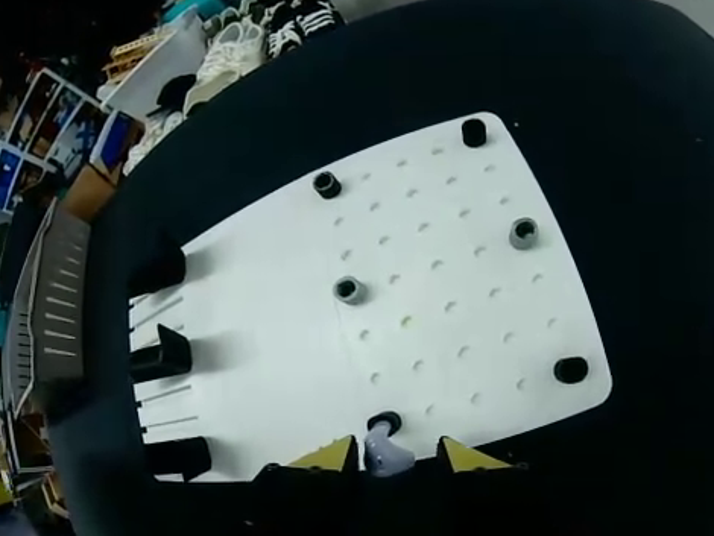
1. How far does the camera sit from the small pale earbud located at column 389, row 463, in mm?
82mm
2. How far does the camera sit from the board located at column 438, row 287, in mm?
136mm
3. How far does the camera sit from the point at column 199, row 255, in mm?
199mm
4. How far does the camera sit from the point at column 277, row 137, in mm?
219mm
5. How far does the camera sit from the point at column 544, row 152, in mm?
145mm
6. How far does the camera sit from the point at column 146, row 384, in mm?
193mm
